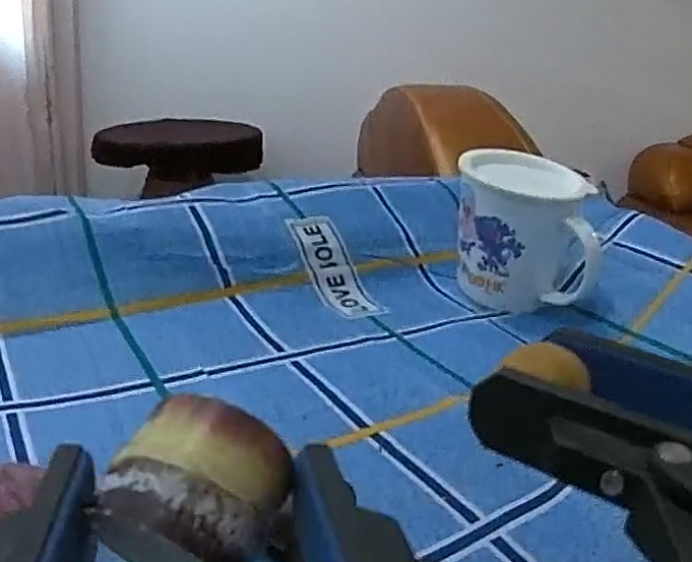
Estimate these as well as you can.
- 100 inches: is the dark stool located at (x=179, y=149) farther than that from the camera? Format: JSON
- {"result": false}
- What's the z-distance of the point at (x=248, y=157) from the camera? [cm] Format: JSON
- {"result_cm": 207.8}
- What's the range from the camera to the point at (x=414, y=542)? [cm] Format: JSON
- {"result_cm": 22.3}
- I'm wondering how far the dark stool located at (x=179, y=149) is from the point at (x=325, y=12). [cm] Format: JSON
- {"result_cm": 89.2}
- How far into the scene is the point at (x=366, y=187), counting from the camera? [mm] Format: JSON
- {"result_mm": 500}
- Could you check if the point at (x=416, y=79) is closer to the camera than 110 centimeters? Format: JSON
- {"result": false}
